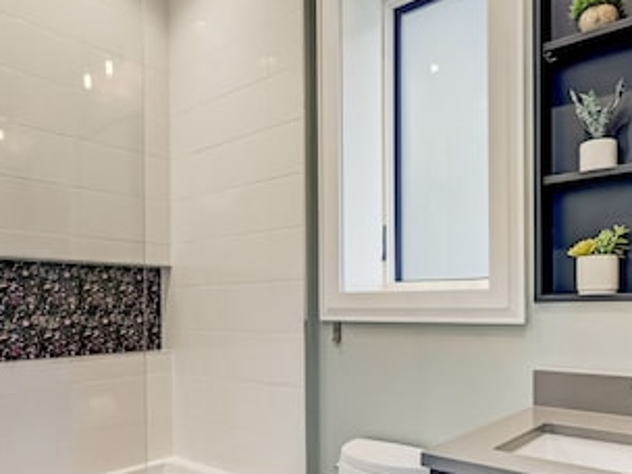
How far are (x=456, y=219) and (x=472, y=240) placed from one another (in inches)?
4.0

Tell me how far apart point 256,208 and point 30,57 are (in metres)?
0.99

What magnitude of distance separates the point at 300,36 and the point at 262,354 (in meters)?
1.19

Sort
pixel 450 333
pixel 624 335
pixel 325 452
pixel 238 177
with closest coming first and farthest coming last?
1. pixel 624 335
2. pixel 450 333
3. pixel 325 452
4. pixel 238 177

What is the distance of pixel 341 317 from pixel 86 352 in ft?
3.56

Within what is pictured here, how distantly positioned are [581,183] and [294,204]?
0.99 m

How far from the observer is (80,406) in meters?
2.18

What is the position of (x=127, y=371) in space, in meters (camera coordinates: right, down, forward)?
(-0.80, 0.58, 2.40)

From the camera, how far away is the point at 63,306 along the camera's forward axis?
2.26 m

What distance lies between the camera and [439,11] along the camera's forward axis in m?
2.16

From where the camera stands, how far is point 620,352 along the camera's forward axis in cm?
137

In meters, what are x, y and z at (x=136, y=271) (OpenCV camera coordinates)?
(-0.79, 0.16, 2.55)

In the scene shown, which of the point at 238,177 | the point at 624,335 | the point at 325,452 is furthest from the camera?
the point at 238,177

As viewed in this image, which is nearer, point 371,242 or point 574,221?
point 574,221

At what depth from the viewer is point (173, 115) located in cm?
270

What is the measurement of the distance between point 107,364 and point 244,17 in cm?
151

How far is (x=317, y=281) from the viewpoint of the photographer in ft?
6.86

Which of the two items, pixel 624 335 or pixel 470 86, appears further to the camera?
pixel 470 86

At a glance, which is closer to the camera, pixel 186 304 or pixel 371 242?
pixel 371 242

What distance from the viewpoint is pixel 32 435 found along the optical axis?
206cm

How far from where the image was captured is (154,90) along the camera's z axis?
8.79 ft

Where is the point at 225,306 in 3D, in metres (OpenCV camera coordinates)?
(-0.37, 0.30, 2.37)

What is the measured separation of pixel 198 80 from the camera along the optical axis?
8.50 ft
